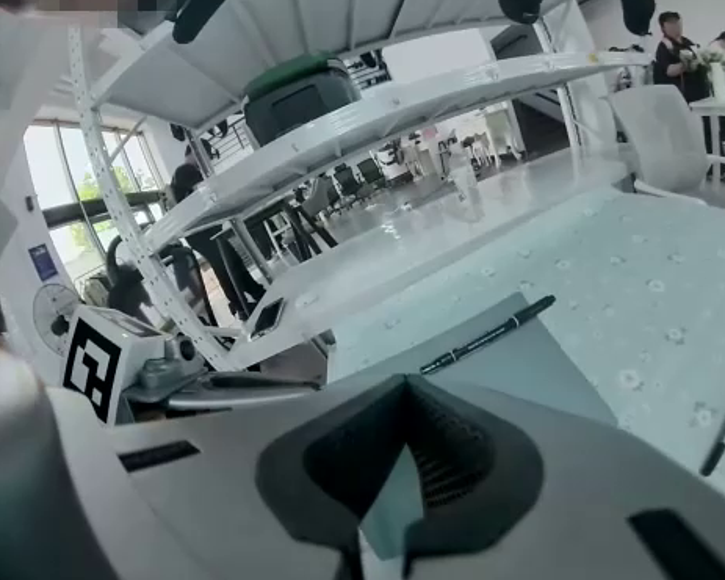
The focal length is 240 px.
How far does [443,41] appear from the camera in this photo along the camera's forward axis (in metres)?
2.42

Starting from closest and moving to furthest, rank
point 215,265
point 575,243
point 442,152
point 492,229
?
point 575,243 → point 492,229 → point 215,265 → point 442,152

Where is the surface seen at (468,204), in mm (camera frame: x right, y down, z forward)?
(292, -237, 581)

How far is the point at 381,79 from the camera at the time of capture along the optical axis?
3.85 meters

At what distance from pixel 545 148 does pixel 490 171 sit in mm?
1057

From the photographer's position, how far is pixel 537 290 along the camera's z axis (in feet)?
0.94

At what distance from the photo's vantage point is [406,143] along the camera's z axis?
4.22m

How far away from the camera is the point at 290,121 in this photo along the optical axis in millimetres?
510

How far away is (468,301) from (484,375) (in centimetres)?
14.7

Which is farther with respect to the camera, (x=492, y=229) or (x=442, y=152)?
(x=442, y=152)

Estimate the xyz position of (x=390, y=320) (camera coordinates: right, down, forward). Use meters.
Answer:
(0.049, 0.055, 0.420)

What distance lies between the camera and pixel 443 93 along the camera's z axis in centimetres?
38.0

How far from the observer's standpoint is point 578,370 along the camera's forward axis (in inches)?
6.77

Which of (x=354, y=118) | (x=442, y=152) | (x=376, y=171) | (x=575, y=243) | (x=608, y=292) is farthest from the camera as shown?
(x=376, y=171)

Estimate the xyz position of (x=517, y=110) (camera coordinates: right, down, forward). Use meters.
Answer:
(2.228, -2.684, 2.423)

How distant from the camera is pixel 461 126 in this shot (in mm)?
3153

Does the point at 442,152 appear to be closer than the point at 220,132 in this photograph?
No

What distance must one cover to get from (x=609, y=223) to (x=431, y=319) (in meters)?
0.40

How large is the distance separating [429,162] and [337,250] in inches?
166.25

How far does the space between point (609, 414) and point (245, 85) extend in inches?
51.11

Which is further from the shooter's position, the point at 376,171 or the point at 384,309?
the point at 376,171

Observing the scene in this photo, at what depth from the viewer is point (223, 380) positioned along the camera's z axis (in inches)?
7.30

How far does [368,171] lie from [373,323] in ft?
16.47
